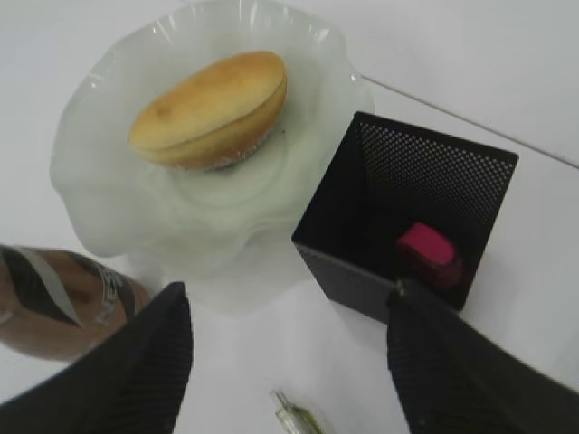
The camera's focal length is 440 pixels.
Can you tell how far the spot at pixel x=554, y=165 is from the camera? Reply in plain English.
About 28.7 cm.
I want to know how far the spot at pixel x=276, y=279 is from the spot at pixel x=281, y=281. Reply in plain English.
~0.4 cm
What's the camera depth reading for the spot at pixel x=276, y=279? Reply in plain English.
Depth: 29.6 cm.
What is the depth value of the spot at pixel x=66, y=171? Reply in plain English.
It's 31.1 cm away.
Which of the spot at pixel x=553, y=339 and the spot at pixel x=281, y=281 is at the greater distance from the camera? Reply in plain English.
The spot at pixel x=281, y=281 sits farther back.
